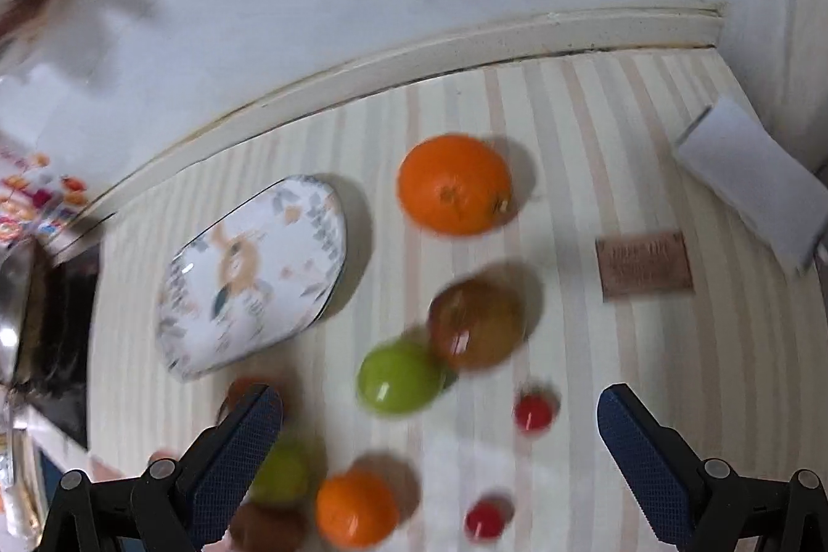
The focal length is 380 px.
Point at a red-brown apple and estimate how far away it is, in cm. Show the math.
Location: (475, 321)
Endpoints: (429, 336), (525, 312)
Size in the image = sqrt((525 - 429)^2 + (336 - 312)^2) = 99 px
Actual size: about 6.1 cm
Distance = focal length * actual size / size in the image = 380 * 6.1 / 99 = 23.4 cm
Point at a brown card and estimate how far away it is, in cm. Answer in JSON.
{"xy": [643, 266], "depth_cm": 25.0}
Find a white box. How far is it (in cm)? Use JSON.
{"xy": [755, 181], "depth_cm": 22.1}
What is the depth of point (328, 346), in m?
0.31
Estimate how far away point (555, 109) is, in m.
0.30
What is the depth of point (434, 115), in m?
0.34
